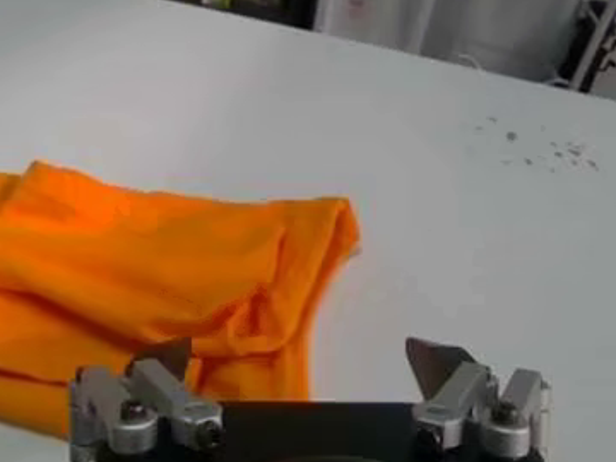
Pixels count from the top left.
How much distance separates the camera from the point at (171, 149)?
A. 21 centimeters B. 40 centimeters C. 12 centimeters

B. 40 centimeters

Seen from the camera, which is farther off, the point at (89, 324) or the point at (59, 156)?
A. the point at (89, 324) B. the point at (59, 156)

B. the point at (59, 156)

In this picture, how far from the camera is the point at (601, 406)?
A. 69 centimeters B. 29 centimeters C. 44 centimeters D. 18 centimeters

B. 29 centimeters

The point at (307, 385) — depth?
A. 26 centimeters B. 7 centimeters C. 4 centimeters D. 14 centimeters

A. 26 centimeters

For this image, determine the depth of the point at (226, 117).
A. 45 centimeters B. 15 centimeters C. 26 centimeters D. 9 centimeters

A. 45 centimeters

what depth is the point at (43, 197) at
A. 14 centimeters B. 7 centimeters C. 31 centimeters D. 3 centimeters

C. 31 centimeters

